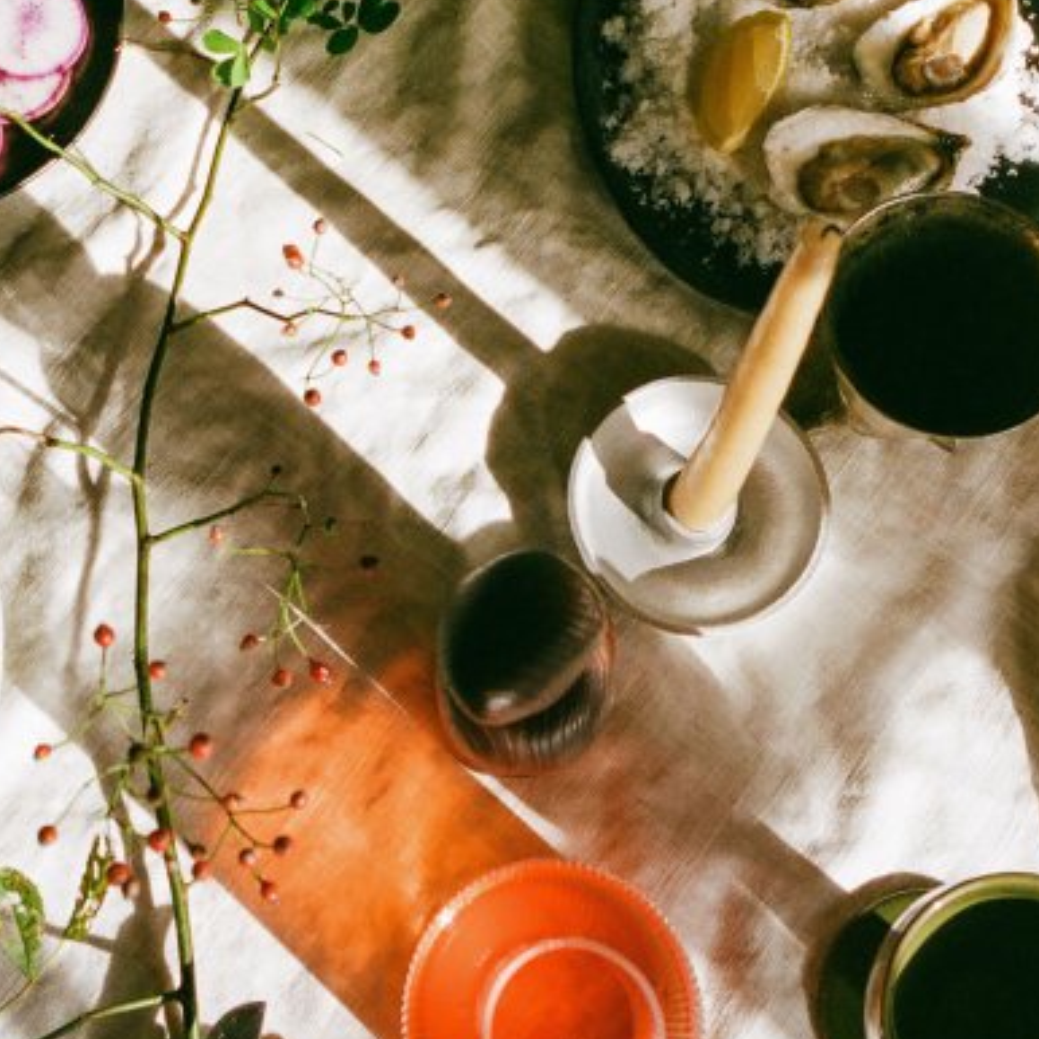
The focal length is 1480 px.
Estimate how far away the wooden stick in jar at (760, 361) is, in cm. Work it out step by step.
Edge pixels: (824, 223), (686, 536)
Real span ~ 13.6 cm
Span in pixels = sqrt((824 - 686)**2 + (536 - 223)**2) = 342 px
Depth = focal length * real span / span in pixels = 1480 * 13.6 / 342 = 58.9 cm
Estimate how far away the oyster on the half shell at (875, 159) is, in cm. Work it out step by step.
Edge pixels: (762, 141), (950, 179)
Real span ~ 9.7 cm
Span in pixels = sqrt((950 - 762)**2 + (179 - 141)**2) = 192 px
Depth = focal length * real span / span in pixels = 1480 * 9.7 / 192 = 74.8 cm
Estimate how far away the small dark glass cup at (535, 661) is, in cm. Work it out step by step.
Edge pixels: (524, 550), (524, 773)
Real span ~ 10.7 cm
Span in pixels = 773 - 550 = 223 px
Depth = focal length * real span / span in pixels = 1480 * 10.7 / 223 = 71.0 cm
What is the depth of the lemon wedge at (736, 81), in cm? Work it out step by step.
Edge pixels: (774, 9), (707, 145)
Real span ~ 7.7 cm
Span in pixels = sqrt((774 - 707)**2 + (145 - 9)**2) = 152 px
Depth = focal length * real span / span in pixels = 1480 * 7.7 / 152 = 75.0 cm
